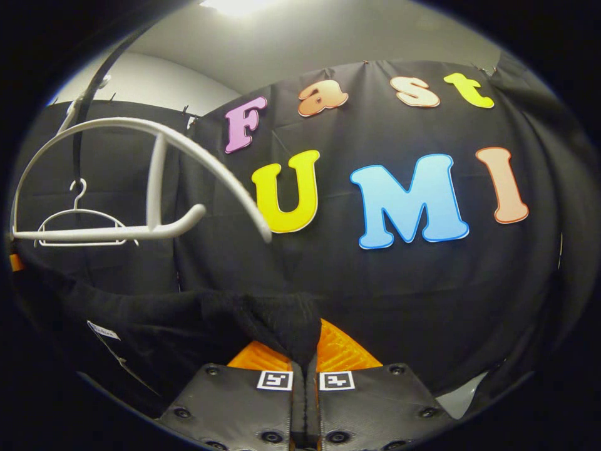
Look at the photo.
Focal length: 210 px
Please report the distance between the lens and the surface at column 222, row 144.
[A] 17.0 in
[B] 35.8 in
B
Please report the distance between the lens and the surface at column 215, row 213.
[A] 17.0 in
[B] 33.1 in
B
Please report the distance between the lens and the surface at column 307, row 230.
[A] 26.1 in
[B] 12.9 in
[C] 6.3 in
A
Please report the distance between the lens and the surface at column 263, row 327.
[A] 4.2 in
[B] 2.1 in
A
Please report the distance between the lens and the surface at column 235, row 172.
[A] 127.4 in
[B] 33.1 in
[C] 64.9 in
B
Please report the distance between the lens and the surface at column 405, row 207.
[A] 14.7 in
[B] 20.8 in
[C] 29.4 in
B
